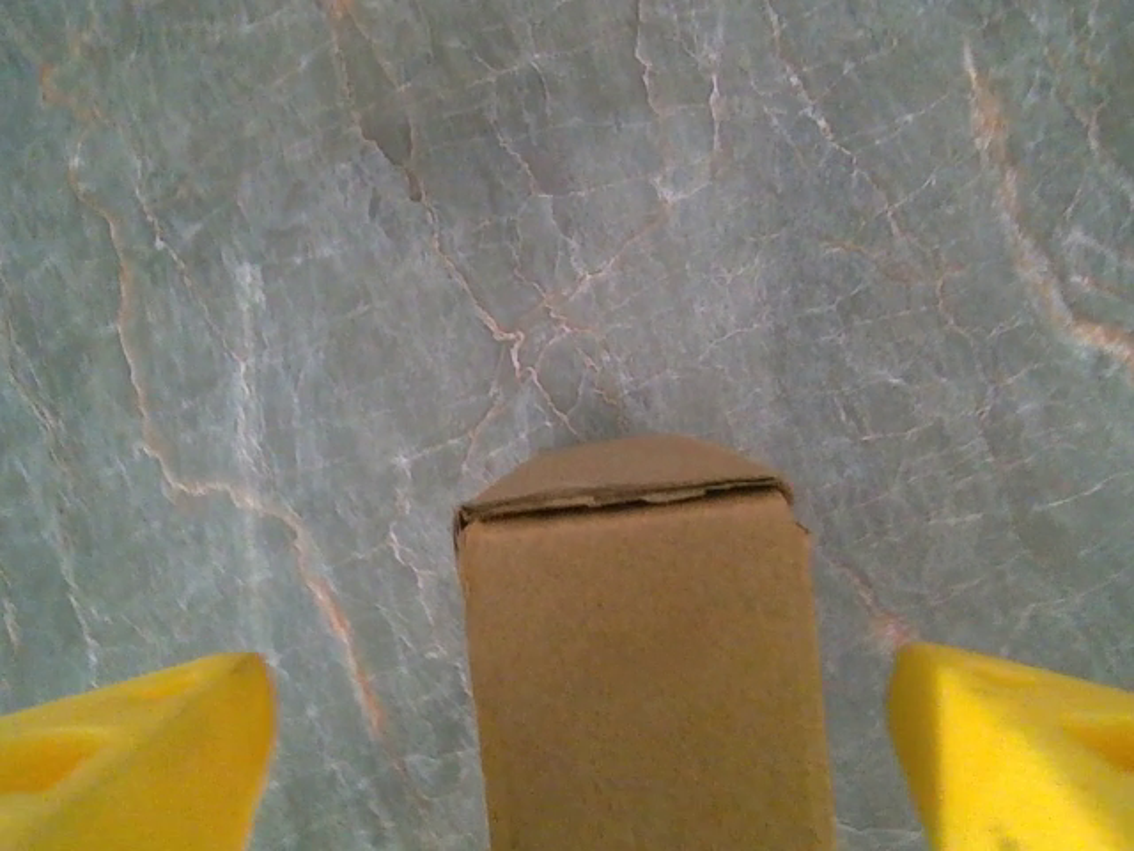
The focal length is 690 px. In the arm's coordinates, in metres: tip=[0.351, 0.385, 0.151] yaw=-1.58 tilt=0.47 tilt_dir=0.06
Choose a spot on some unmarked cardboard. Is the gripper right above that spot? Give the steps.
Unmarked cardboard: at (644, 646)
Where the gripper would land: (576, 680)
Offset right in the image ≈ 0.008 m
Offset up in the image ≈ 0.009 m
Image right, in the arm's axes = (cos(yaw), sin(yaw)) = (cos(-1.58), sin(-1.58)) = (-0.009, -1.000)
Image up, in the arm's axes = (-sin(yaw), cos(yaw)) = (1.000, -0.009)
Move = offset right * image right + offset up * image up = 0.008 * (-0.009, -1.000) + 0.009 * (1.000, -0.009) = (0.009, -0.008) m
Goal = tip + move = (0.351, 0.385) + (0.009, -0.008) = (0.360, 0.377) m
Length of the move = sqrt(0.009^2 + (-0.008)^2) = 0.012 m
Lined up (within 0.02 m)? 0.012 < 0.02, so yes
